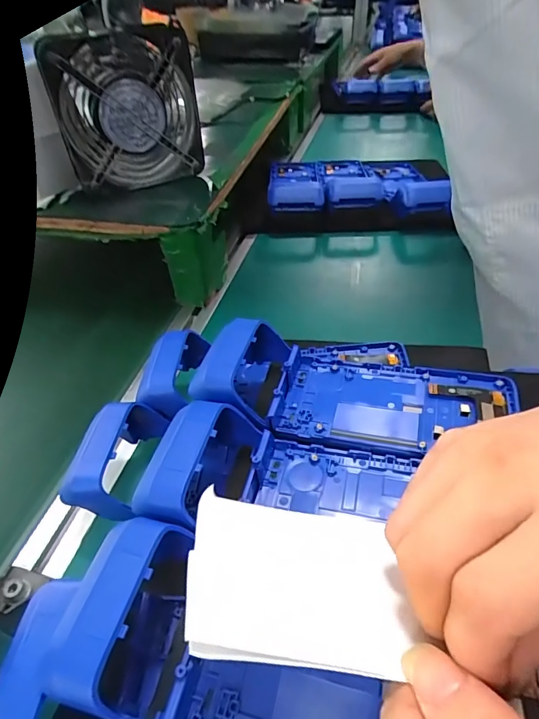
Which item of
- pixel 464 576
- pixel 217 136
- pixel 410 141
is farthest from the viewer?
pixel 410 141

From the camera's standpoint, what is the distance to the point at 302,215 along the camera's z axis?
0.688 meters

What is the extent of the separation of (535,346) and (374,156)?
65.2 centimetres

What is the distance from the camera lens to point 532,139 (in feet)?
1.400

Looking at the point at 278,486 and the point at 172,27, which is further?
the point at 172,27

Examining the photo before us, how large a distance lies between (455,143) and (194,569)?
1.577 feet

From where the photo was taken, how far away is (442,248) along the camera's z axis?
616 mm

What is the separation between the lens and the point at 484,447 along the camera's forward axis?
0.156 metres

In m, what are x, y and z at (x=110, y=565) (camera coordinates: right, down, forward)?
(-0.077, 0.100, 0.212)

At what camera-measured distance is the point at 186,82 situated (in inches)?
18.53

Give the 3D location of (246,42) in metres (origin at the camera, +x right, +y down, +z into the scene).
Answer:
(-0.055, -0.753, 1.030)

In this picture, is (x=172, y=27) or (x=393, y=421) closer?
(x=393, y=421)

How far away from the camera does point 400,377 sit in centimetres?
33.5

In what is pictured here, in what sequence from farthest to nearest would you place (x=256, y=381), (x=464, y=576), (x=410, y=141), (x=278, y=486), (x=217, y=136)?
1. (x=410, y=141)
2. (x=217, y=136)
3. (x=256, y=381)
4. (x=278, y=486)
5. (x=464, y=576)

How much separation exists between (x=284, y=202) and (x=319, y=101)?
71.0 cm

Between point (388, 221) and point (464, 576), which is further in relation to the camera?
point (388, 221)

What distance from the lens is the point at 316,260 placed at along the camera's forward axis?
606 millimetres

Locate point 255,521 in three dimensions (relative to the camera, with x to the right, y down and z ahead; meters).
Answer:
(-0.006, 0.073, 0.194)

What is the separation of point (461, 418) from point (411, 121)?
3.056 ft

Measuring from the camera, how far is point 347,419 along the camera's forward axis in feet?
1.028

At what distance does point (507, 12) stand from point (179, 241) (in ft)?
1.142

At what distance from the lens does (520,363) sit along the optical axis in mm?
583

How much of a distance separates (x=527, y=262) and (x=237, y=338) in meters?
0.384
